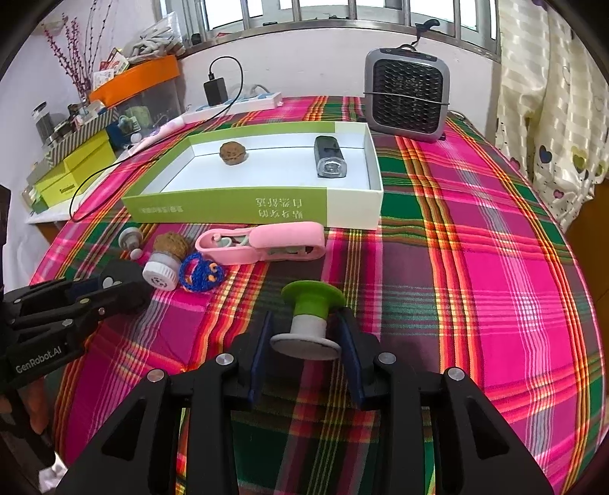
[INFO] nearer the camera, point x=476, y=324 or point x=318, y=63: point x=476, y=324
[INFO] depth at point x=410, y=324 (inches): 4.8
[INFO] viewer distance to point x=448, y=336 (inches): 4.4
[INFO] distance from camera to point x=294, y=380 (inches): 4.2
[INFO] distance point x=318, y=63 to point x=274, y=415 (inches): 26.5
[INFO] straight-line distance point x=410, y=324 to point x=448, y=336 (inches): 1.0
